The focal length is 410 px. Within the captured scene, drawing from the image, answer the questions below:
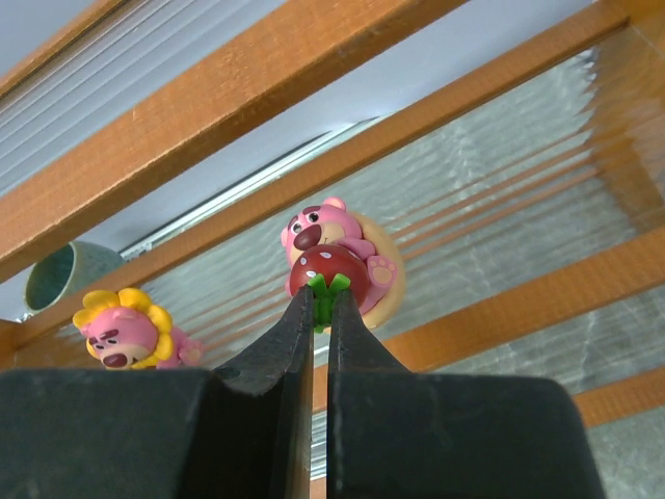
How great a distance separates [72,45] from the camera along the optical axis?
155 millimetres

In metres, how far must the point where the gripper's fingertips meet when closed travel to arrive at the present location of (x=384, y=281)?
0.032

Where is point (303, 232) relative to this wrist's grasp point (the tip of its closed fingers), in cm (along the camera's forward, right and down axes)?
(2.7, -1.0, -2.5)

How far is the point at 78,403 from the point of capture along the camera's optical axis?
3.3 centimetres

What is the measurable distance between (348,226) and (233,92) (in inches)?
3.71

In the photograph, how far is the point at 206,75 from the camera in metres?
0.097

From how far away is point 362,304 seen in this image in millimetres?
162

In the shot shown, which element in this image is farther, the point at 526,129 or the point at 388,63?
the point at 388,63

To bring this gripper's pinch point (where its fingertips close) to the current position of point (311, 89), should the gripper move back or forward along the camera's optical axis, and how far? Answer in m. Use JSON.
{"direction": "back", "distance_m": 0.056}

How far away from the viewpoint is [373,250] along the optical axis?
0.582 feet

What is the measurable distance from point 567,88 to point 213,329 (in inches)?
16.60

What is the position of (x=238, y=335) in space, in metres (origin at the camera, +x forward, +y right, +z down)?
(0.418, -0.104, 0.090)

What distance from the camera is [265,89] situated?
3.56 inches

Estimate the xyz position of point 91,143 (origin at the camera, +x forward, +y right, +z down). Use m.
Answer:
(0.107, -0.066, -0.027)

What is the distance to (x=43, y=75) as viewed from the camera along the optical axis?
0.525 feet

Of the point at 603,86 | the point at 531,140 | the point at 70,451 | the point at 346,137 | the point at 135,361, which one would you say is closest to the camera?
the point at 70,451

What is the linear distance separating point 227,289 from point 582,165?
1.205ft

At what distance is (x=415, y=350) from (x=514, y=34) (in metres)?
0.375

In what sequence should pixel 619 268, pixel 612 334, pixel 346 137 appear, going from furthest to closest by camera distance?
pixel 346 137 → pixel 612 334 → pixel 619 268

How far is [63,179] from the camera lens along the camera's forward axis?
0.109 m

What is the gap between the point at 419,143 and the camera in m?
0.421

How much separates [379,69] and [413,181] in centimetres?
12.8

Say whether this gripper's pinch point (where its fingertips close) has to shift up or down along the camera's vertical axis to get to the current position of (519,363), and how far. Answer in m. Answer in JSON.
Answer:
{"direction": "down", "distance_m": 0.069}

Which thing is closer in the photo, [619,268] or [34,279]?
[619,268]

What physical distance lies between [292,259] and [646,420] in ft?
0.857

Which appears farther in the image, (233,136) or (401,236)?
(401,236)

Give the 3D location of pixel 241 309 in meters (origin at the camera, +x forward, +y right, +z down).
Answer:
(0.433, -0.104, 0.065)
